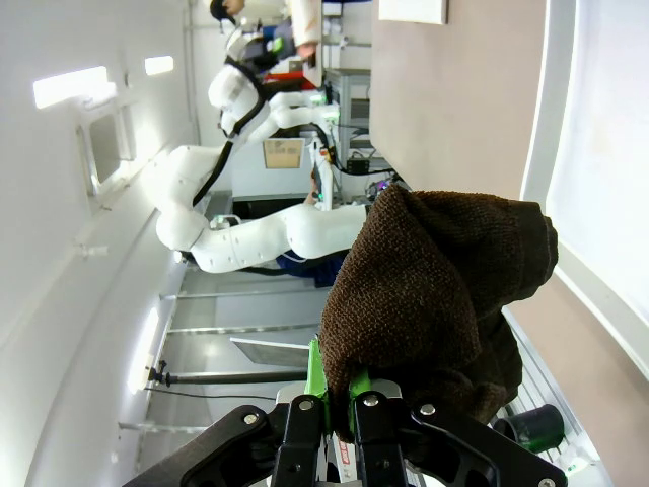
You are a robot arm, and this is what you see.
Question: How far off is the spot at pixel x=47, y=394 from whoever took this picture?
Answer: About 1.60 m.

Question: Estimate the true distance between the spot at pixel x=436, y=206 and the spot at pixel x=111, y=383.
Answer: About 3.02 m.

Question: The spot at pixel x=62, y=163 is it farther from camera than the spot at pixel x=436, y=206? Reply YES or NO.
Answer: YES.

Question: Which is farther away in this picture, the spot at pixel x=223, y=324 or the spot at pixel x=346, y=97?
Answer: The spot at pixel x=223, y=324.

